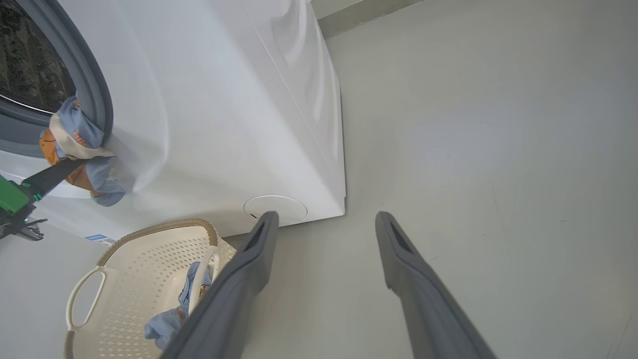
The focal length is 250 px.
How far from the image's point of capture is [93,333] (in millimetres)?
382

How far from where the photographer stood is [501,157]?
397 millimetres

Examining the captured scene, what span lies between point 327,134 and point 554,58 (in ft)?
1.561

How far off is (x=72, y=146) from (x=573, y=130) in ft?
2.286

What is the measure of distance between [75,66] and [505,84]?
2.150 ft

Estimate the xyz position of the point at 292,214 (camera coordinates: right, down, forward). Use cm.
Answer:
(-4.7, 6.3, 44.5)

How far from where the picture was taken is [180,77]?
216mm

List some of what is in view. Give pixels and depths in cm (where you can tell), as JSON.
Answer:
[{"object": "grey rubber ring", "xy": [96, 85]}, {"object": "washing machine", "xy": [224, 125], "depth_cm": 26.4}]

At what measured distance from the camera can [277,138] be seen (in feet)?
0.927

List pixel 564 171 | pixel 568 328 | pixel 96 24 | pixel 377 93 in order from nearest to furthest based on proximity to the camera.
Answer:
1. pixel 96 24
2. pixel 568 328
3. pixel 564 171
4. pixel 377 93

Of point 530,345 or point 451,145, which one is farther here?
point 451,145

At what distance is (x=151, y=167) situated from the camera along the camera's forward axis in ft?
1.091

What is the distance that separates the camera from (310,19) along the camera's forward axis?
463 mm

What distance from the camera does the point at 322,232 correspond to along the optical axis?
45.9 centimetres

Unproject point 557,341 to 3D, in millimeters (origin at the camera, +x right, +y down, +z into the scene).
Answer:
(269, 183, 257)

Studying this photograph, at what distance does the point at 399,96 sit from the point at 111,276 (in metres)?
0.695

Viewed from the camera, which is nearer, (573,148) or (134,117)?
(134,117)

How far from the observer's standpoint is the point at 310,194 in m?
0.387
